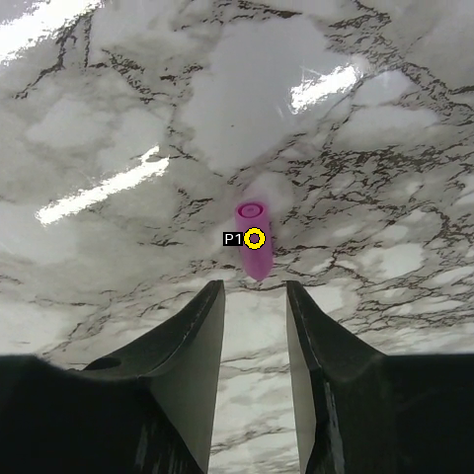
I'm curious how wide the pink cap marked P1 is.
0.5 inches.
